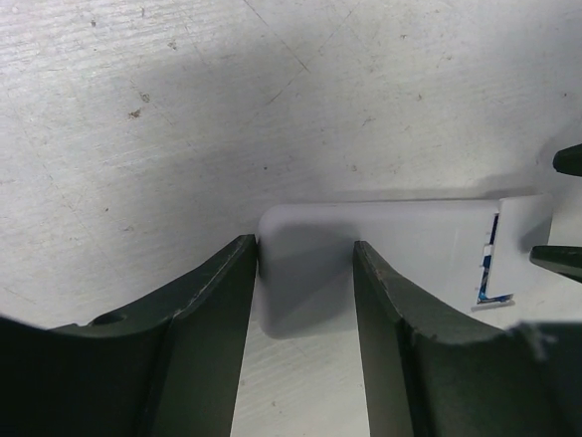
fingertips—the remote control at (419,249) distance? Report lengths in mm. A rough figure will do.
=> 51 mm.
